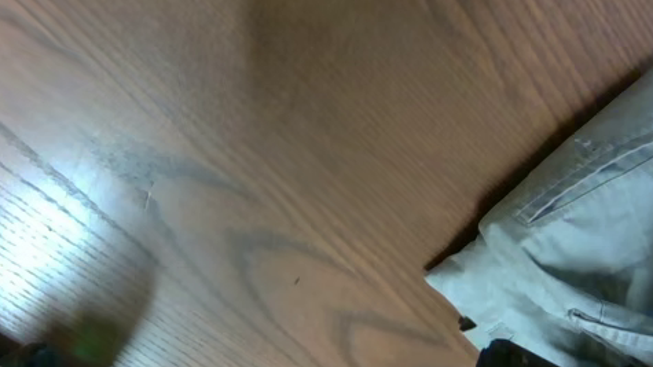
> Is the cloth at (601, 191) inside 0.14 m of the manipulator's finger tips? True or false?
False
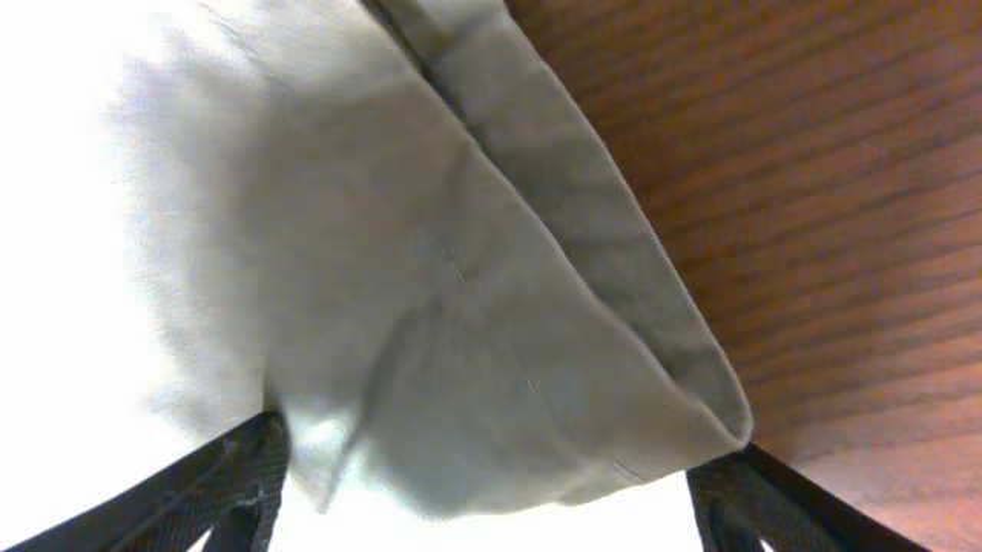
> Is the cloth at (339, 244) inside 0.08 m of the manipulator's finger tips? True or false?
True
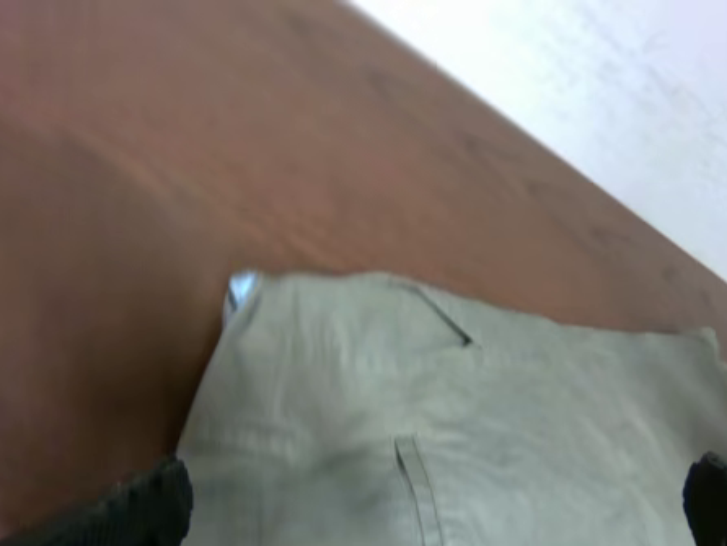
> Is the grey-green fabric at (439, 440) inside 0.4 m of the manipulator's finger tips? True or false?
True
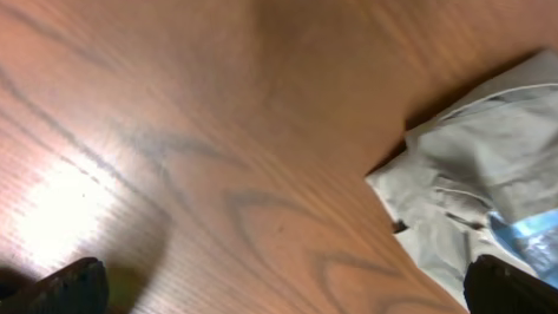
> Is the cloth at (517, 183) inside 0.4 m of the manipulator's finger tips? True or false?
True
